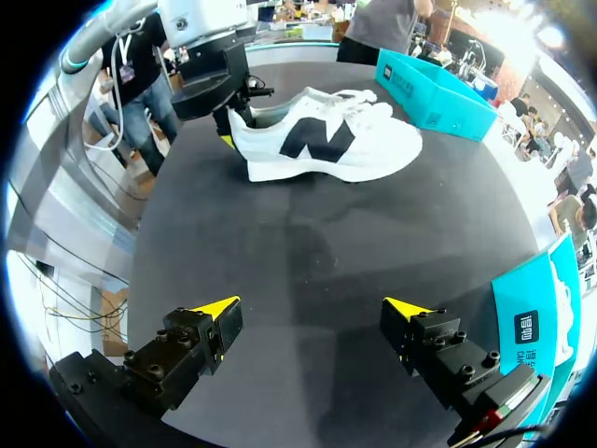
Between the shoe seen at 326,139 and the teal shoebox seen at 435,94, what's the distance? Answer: ~35.1 centimeters
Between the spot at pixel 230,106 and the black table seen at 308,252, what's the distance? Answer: ~23.2 centimeters
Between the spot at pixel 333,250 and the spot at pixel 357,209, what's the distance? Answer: ~7.8 centimeters
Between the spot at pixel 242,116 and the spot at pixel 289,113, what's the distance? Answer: ~7.6 centimeters
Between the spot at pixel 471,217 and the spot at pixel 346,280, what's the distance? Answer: ~29.2 centimeters
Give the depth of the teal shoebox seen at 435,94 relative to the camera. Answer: ~31.5 centimeters
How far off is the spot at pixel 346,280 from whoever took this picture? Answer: ~24.6 centimeters
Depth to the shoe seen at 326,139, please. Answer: ~23.7 centimeters
